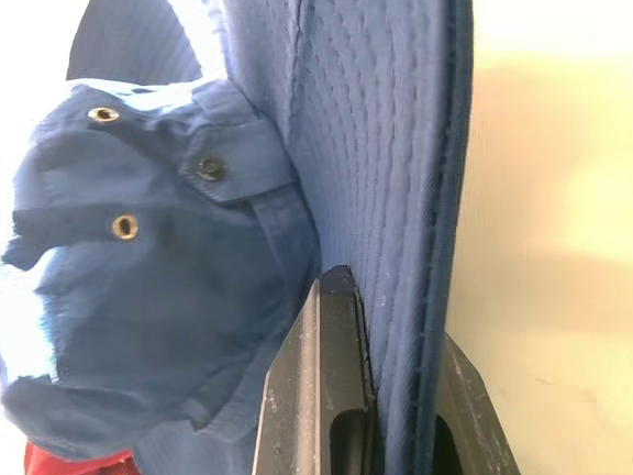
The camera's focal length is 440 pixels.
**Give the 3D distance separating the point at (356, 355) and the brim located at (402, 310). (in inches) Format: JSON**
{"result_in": 0.5}

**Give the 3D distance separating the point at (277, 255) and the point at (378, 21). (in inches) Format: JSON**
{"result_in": 3.4}

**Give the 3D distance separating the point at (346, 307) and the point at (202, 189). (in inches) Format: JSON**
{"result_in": 3.1}

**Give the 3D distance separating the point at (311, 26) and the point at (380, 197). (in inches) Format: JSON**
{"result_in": 1.6}

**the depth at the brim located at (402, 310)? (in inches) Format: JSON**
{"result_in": 2.3}

